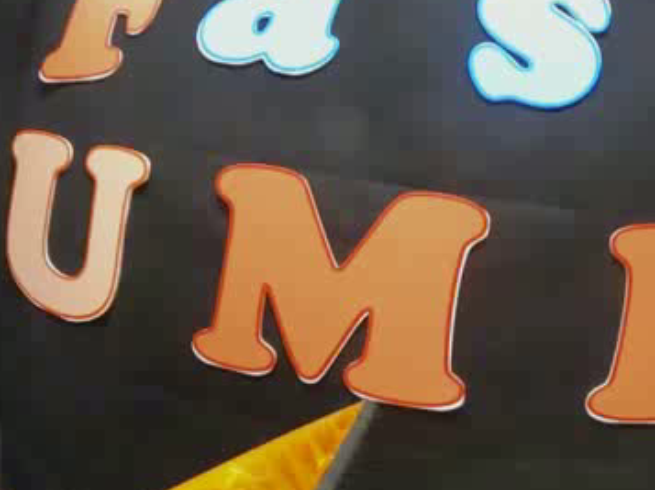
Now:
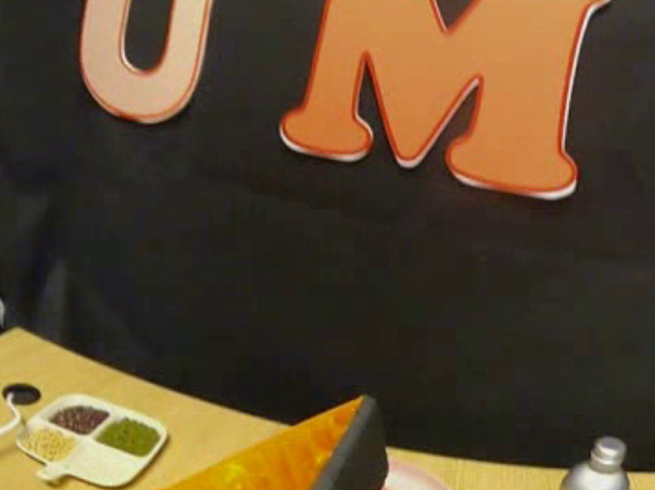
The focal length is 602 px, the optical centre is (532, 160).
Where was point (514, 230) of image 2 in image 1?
[412, 432]
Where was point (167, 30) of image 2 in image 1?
[87, 240]
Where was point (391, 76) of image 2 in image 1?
[289, 306]
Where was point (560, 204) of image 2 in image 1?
[451, 414]
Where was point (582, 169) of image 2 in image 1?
[469, 386]
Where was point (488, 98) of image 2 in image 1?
[379, 327]
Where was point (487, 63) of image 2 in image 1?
[375, 297]
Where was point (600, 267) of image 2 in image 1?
[495, 469]
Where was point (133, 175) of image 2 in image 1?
[60, 360]
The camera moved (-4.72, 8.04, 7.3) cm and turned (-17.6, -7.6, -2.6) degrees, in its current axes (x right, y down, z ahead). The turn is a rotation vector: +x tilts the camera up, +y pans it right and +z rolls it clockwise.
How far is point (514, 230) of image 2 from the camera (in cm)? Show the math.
Match in image 1: (412, 432)
Lens distortion: too large to triangulate
Depth ≈ 71.3 cm
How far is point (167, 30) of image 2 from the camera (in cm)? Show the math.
Match in image 1: (87, 240)
Lens distortion: too large to triangulate
Depth ≈ 73.3 cm
